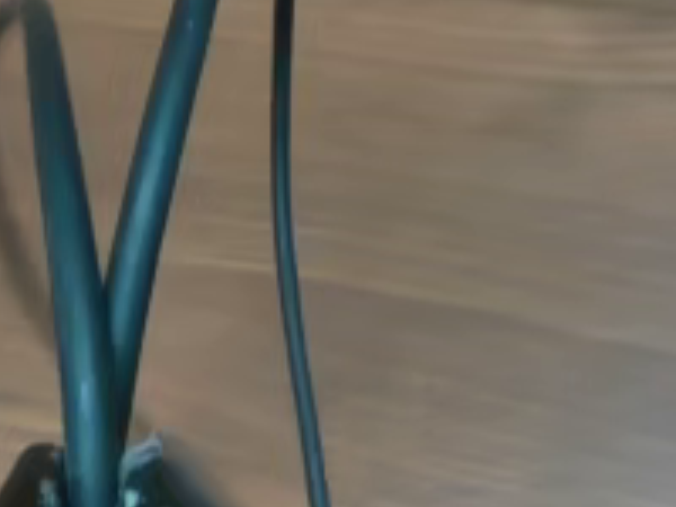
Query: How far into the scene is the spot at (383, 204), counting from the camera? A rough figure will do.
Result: 48 centimeters
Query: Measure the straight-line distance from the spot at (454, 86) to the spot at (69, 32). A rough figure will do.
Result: 21 centimeters
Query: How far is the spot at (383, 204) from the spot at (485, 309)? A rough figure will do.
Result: 6 centimeters
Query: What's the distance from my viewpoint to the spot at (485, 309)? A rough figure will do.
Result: 45 centimeters
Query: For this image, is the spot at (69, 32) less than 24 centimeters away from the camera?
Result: no
